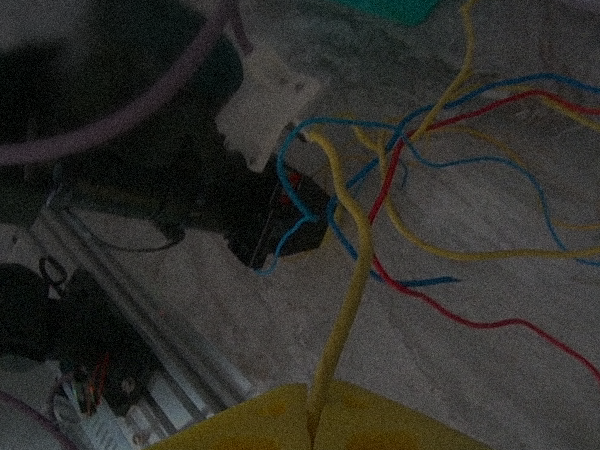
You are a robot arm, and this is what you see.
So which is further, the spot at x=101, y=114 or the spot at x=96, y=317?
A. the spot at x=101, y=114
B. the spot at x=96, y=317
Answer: B
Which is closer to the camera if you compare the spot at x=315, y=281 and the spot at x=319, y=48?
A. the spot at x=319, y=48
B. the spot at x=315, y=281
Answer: B
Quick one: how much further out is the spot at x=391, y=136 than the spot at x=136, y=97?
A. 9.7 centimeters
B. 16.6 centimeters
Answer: B
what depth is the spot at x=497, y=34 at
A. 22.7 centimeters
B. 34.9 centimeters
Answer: B
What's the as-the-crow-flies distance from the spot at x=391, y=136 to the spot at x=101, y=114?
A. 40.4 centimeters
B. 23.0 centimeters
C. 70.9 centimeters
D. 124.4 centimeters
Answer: B
